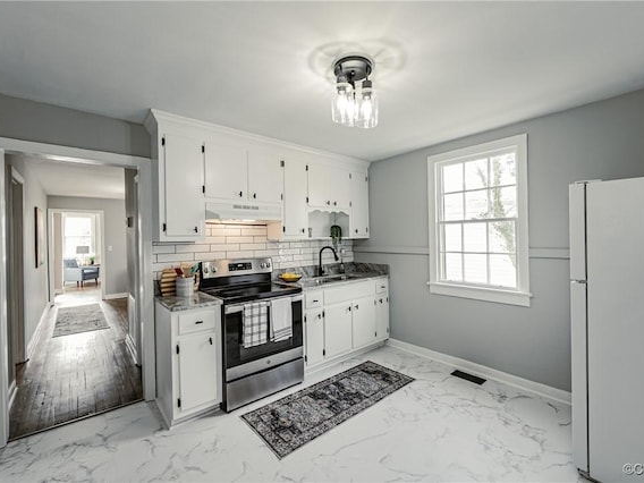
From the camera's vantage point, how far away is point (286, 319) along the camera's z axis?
10.1 feet

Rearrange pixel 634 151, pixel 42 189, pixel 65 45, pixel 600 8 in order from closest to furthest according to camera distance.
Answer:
1. pixel 600 8
2. pixel 65 45
3. pixel 634 151
4. pixel 42 189

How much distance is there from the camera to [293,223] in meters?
3.65

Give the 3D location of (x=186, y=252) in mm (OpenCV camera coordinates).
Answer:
(-1321, 106, 3208)

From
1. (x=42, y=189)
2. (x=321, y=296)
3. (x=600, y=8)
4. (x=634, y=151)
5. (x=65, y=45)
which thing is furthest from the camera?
(x=42, y=189)

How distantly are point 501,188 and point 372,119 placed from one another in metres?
1.88

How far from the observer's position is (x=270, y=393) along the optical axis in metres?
2.97

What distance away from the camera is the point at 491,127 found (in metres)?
3.11

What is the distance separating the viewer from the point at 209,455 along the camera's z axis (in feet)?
7.25

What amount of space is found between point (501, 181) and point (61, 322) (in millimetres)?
7236

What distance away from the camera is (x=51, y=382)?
134 inches

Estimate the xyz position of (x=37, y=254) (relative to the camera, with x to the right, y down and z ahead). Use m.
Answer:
(-4.80, 0.22, 5.62)

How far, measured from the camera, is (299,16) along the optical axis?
1.54m

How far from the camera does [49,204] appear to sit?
775 cm

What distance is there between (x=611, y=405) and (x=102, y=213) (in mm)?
9862

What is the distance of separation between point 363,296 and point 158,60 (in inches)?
119

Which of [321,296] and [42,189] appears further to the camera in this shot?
[42,189]

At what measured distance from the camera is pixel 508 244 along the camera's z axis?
10.3 ft

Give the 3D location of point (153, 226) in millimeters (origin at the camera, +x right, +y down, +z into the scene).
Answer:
(-1494, -136, 2926)

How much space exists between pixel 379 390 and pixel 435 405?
1.70 feet

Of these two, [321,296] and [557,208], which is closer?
[557,208]

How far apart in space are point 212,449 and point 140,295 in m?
1.76
